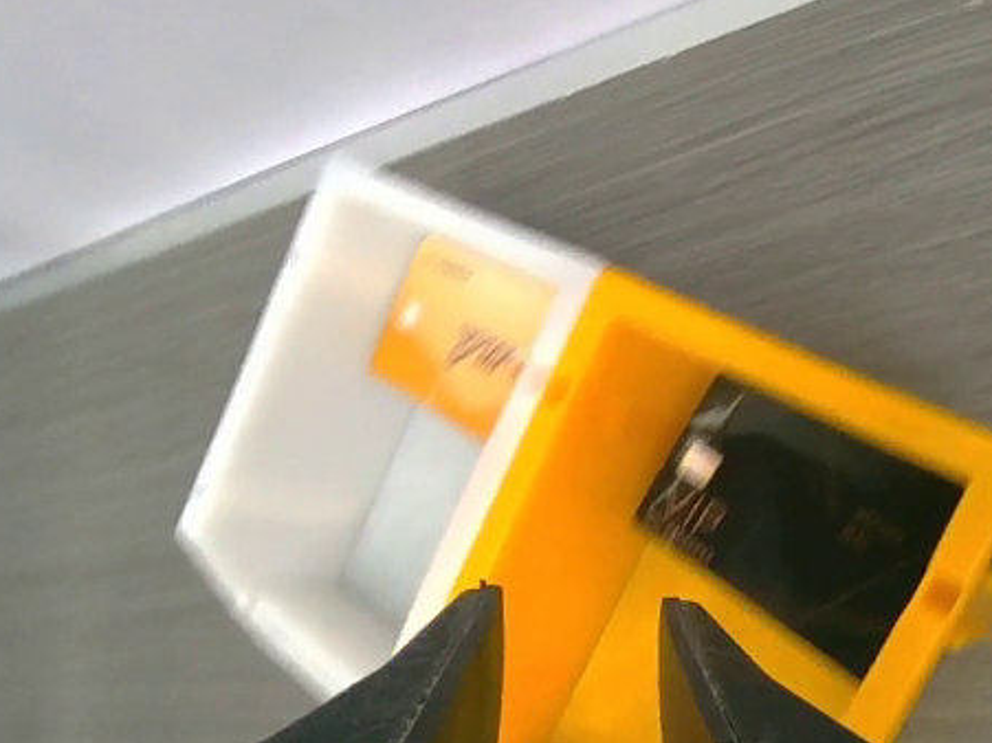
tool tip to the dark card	138 mm.
